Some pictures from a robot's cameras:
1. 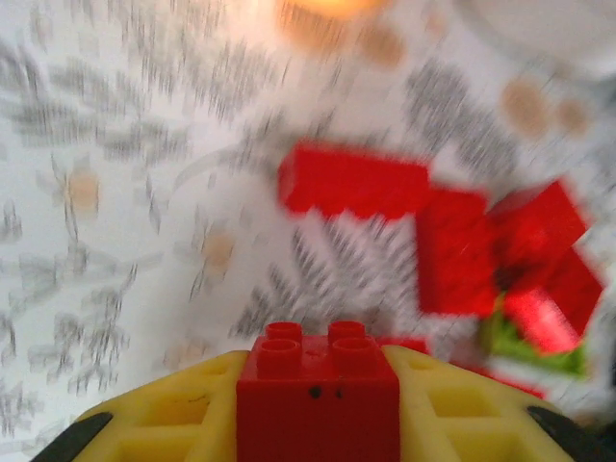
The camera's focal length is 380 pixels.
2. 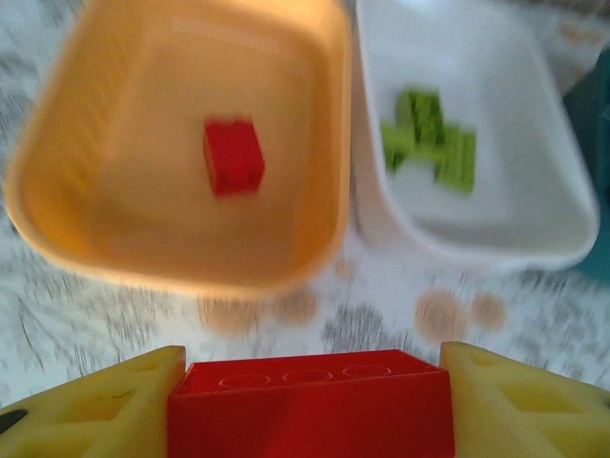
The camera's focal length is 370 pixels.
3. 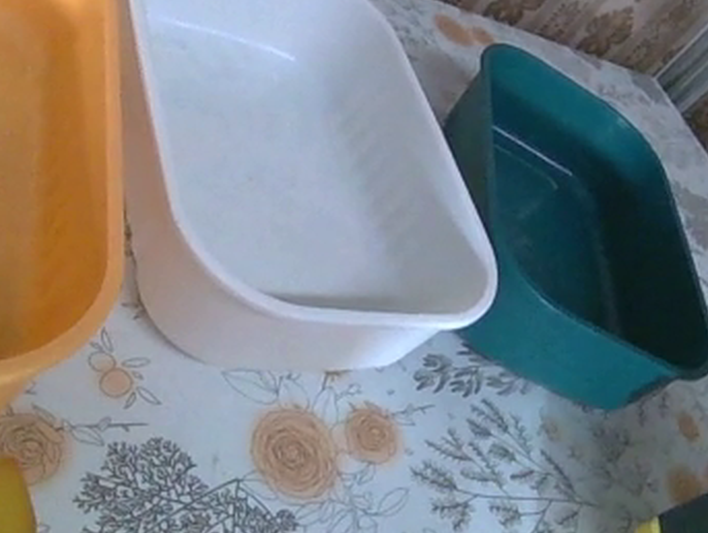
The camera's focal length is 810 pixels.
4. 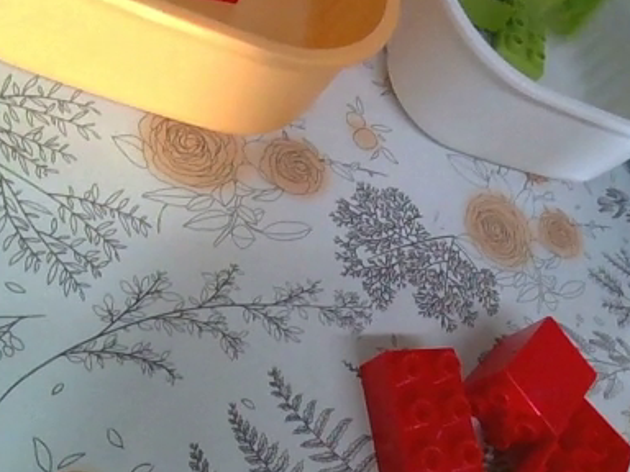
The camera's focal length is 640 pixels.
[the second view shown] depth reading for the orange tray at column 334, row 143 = 23.3 cm
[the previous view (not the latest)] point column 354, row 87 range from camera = 47.7 cm
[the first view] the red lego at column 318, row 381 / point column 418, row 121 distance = 17.6 cm
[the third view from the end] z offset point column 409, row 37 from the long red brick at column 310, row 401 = 27.2 cm
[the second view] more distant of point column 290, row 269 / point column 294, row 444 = point column 290, row 269
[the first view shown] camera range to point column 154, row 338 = 14.9 cm
